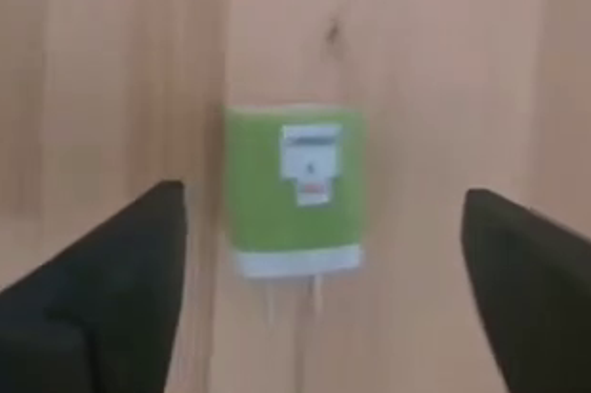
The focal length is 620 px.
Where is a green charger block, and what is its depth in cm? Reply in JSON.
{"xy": [296, 145], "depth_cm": 14.2}
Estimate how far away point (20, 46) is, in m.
0.160
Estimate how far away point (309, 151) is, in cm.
14.2
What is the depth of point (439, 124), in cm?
18.0
